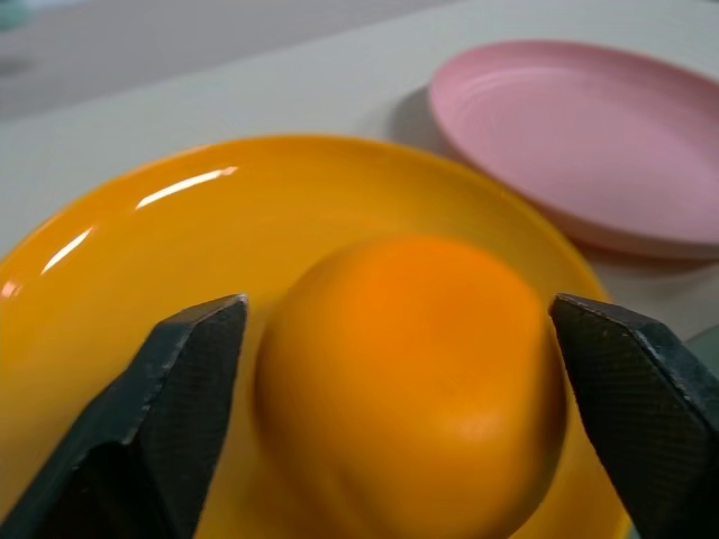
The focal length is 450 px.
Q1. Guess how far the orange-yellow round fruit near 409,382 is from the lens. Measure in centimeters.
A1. about 7.7 cm

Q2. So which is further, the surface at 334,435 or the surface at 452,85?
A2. the surface at 452,85

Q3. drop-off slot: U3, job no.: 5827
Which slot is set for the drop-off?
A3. Slot U3

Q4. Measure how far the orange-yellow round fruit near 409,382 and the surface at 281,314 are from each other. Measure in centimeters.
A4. about 3.2 cm

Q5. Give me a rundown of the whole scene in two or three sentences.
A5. A round orange object that looks like a fruit sits between two dark gripper fingers, over a glossy yellow-orange plate. A pink plate is behind it to the upper right on a pale surface. There are bits of something greenish at the right edge and the top left corner, too cut off or blurry to identify.

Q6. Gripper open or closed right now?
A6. It's open, with the fingers spread apart on either side of the round orange object.

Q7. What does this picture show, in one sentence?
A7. A close-up of a round, orange fruit-like object between two dark gripper fingers over a yellow-orange plate, with a pink plate behind.

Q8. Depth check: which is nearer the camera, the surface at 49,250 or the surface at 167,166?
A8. the surface at 49,250

